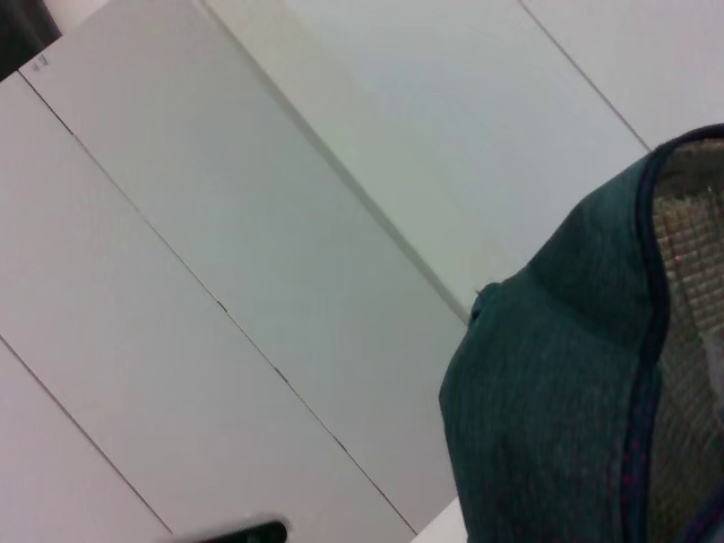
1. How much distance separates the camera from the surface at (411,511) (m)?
Approximately 1.4 meters
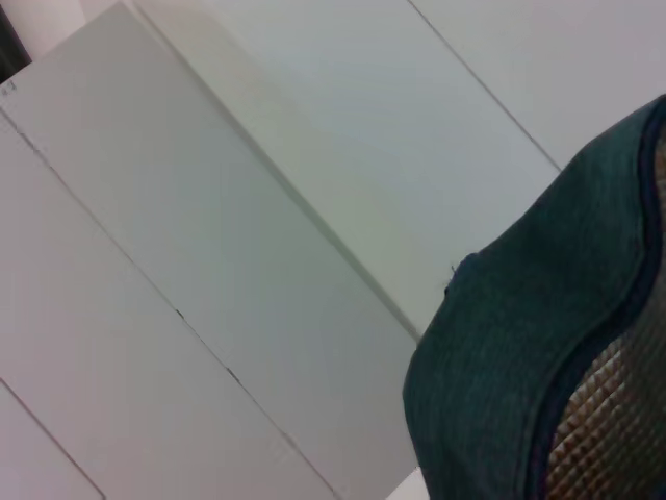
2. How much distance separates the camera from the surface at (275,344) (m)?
Approximately 1.4 meters
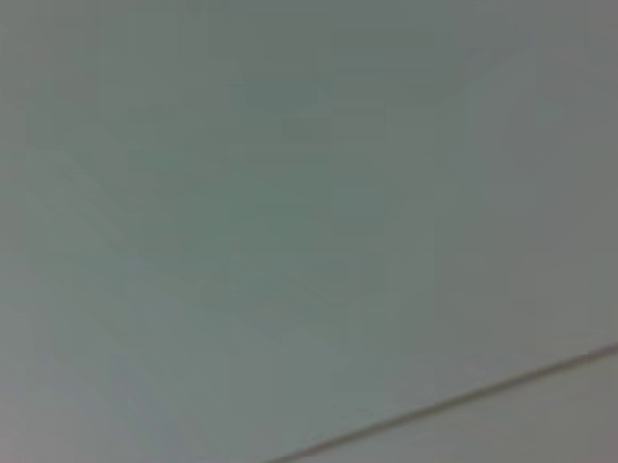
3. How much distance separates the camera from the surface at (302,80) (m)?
Approximately 0.3 meters
